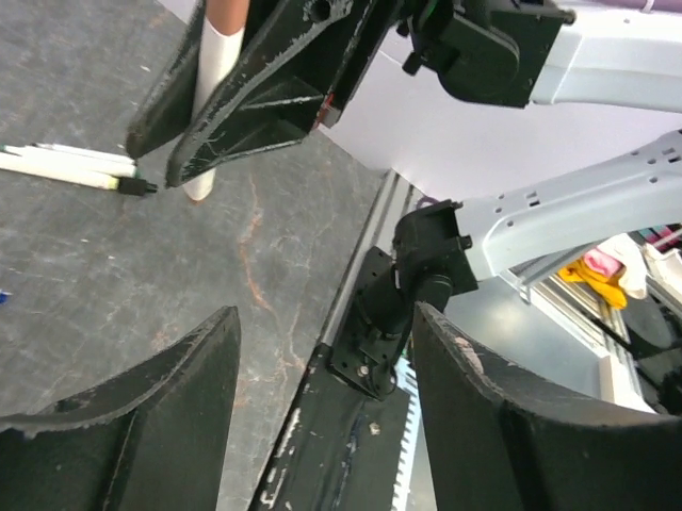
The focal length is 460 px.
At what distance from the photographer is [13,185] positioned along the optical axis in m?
0.36

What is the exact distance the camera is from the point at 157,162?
0.46 metres

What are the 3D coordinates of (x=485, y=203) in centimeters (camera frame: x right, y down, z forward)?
(13.0, -4.7, 41.8)

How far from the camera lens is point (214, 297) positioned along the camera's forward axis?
1.346 ft

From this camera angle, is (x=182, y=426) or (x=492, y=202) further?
(x=492, y=202)

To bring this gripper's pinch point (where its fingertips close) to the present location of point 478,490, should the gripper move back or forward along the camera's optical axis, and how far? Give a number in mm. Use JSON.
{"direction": "back", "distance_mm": 68}

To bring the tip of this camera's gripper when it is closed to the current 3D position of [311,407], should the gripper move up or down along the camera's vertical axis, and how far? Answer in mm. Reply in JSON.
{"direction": "down", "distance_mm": 114}

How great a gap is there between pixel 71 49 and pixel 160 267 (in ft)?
0.91

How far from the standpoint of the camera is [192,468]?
0.09 m

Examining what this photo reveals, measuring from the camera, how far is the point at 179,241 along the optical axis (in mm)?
423

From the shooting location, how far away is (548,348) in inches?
27.95

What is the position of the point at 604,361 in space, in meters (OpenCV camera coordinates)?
(0.436, 0.176, 0.766)

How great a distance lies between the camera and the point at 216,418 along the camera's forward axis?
4.37 inches

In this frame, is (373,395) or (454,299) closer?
(373,395)

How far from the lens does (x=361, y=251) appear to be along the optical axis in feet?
1.89

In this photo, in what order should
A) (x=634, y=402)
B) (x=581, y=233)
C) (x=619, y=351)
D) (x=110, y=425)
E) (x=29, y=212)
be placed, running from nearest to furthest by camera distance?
(x=110, y=425) → (x=29, y=212) → (x=581, y=233) → (x=634, y=402) → (x=619, y=351)

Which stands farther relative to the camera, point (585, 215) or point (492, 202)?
point (492, 202)

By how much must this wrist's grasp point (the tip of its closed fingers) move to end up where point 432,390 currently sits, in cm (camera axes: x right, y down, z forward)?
(2.8, 1.5, -3.3)

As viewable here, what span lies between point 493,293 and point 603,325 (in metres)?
0.33

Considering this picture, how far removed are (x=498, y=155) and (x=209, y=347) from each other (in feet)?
2.18

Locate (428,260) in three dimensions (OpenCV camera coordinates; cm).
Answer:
(7.7, 0.4, 40.7)

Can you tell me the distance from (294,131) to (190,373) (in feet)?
0.49

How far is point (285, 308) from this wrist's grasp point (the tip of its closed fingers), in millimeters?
309

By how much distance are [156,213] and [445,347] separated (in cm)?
38.1

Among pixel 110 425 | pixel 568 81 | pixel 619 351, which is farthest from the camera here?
pixel 619 351

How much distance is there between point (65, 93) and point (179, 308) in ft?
0.82

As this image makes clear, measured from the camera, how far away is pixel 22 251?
1.098ft
